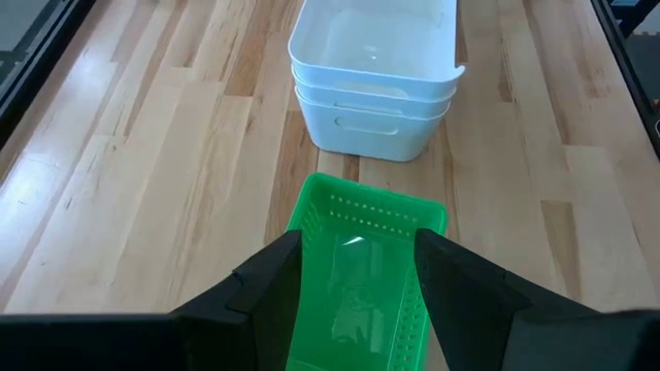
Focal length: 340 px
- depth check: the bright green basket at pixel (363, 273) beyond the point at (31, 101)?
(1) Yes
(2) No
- 2
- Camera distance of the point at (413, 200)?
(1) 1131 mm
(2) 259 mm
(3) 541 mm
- 2
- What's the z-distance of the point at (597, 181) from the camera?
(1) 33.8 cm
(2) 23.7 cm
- 1
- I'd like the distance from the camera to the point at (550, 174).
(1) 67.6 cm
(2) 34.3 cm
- 2
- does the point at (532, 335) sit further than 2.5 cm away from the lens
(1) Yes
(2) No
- 1
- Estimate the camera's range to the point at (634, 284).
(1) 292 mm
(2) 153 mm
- 1
